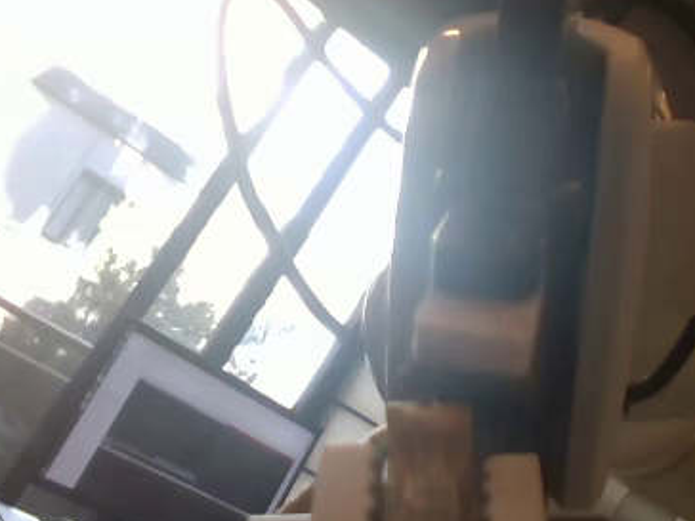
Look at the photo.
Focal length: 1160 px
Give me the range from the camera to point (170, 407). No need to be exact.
217 cm
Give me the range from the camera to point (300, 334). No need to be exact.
326 cm
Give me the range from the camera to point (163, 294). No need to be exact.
306 cm
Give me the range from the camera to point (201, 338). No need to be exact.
313 cm
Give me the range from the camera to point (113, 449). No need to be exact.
213 cm
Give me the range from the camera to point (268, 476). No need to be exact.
228 cm
